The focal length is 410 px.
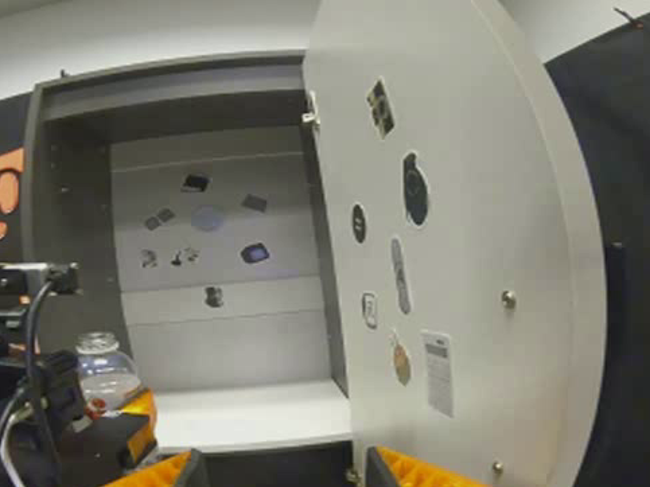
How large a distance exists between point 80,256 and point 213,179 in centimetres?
33.9

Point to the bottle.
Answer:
(105,367)

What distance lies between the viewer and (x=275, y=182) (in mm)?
853

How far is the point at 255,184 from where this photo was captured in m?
0.843

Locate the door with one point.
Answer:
(452, 240)

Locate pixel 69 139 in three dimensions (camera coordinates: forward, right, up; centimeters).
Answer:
(53.2, -39.3, 21.2)

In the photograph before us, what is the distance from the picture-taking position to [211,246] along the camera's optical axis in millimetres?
813

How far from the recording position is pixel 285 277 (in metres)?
0.848

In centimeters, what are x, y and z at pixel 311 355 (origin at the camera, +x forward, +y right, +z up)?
(84.5, -2.7, -27.1)

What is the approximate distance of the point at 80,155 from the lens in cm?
58.0

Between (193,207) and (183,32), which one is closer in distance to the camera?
(193,207)

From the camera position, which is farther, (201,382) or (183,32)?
(183,32)

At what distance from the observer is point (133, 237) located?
2.508 ft

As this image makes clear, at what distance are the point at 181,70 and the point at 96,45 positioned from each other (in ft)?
2.849

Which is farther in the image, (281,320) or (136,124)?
(281,320)

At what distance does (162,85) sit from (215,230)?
39.2 cm

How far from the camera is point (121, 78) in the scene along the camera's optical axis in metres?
0.476

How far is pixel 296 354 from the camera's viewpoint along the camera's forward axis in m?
0.838

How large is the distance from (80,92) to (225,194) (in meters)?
0.415
